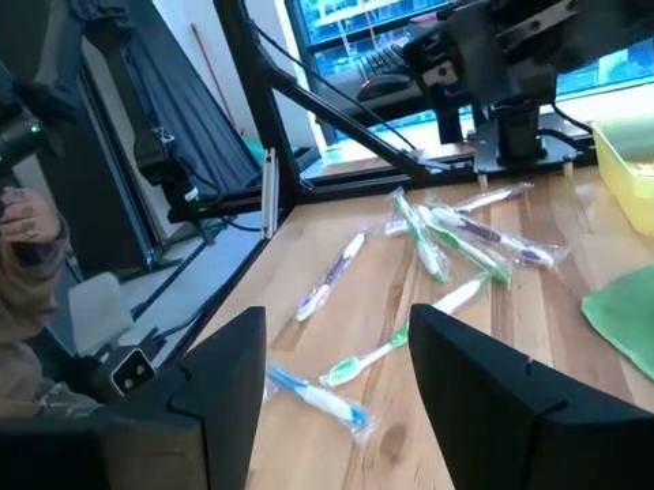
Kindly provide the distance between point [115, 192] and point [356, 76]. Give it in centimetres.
184.9 centimetres
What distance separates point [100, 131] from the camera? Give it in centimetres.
238.8 centimetres
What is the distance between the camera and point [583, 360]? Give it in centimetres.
33.7 centimetres
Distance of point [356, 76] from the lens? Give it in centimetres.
122.8 centimetres
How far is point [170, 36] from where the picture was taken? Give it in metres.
2.951 metres
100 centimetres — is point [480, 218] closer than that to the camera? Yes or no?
Yes
